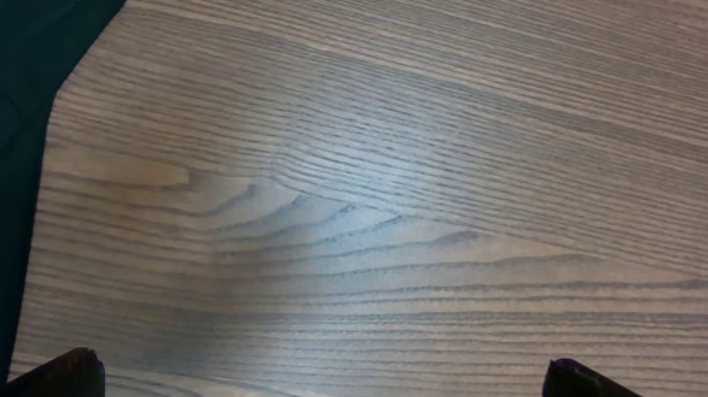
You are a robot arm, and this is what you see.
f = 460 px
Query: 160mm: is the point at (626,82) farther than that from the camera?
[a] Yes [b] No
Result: a
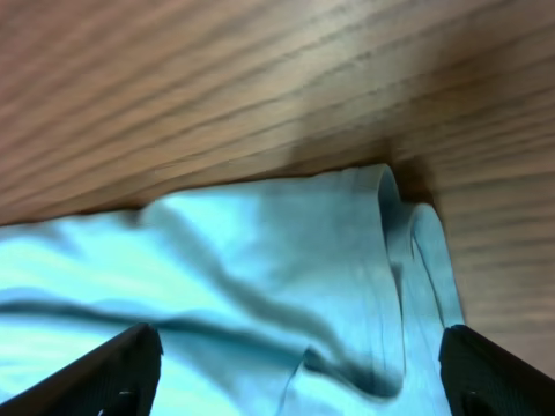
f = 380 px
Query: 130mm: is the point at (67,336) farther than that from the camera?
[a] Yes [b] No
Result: a
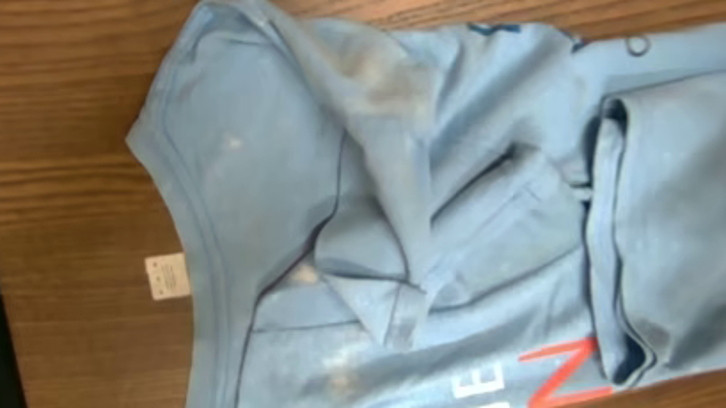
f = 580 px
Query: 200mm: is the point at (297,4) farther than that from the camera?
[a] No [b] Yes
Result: b
